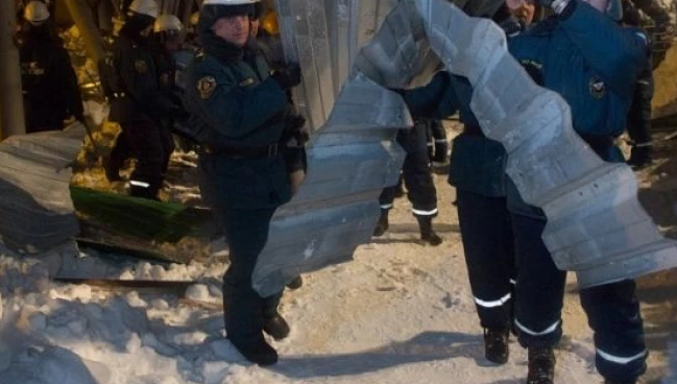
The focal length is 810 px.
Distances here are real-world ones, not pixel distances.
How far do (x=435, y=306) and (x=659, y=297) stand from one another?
1.43m

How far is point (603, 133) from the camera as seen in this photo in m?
3.36

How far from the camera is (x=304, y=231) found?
373 cm

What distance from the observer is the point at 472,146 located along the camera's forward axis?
4.04 metres

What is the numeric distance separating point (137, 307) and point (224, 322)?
0.53 meters

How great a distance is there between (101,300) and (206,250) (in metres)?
1.68

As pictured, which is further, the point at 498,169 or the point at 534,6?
the point at 534,6

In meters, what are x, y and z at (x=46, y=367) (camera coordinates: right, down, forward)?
(-1.26, 0.76, 3.65)

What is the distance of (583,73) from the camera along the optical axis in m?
3.32

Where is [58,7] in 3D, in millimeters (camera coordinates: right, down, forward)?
(-6283, -4156, 18710)

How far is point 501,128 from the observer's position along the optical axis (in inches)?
127

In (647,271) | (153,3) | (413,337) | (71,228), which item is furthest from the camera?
(153,3)

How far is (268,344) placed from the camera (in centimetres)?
439

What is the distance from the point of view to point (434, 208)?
21.8 ft

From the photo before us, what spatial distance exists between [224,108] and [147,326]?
4.51 ft

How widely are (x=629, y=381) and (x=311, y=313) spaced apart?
90.3 inches

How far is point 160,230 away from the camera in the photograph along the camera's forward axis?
21.5 ft

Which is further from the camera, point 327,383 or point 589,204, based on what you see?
point 327,383

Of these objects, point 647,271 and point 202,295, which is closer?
point 647,271

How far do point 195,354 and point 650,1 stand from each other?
1417cm

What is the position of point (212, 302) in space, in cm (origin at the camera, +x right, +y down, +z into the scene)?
(-79, 69, 520)

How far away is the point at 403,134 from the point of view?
239 inches

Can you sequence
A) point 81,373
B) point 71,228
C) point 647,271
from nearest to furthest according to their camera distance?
point 647,271 → point 81,373 → point 71,228
